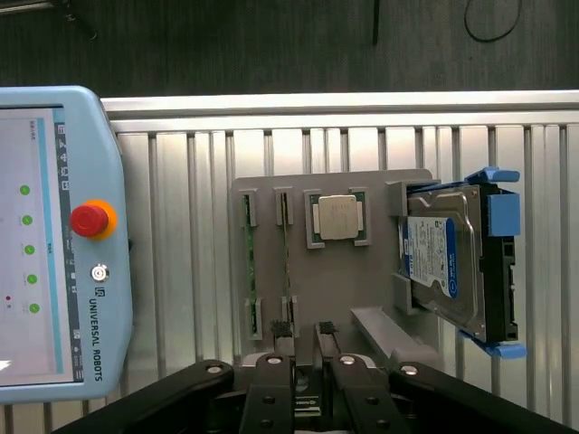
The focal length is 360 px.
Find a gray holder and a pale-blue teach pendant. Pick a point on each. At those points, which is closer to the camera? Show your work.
Gray holder: at (363, 281), depth: about 37.0 cm
Pale-blue teach pendant: at (59, 243), depth: about 33.0 cm
Comparison: 33.0 < 37.0
Answer: pale-blue teach pendant
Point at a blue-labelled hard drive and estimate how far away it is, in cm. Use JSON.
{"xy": [441, 259], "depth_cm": 27.5}
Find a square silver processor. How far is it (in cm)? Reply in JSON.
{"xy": [336, 217], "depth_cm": 35.3}
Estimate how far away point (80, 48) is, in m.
1.187
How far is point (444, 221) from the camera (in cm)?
26.5
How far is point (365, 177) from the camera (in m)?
0.369
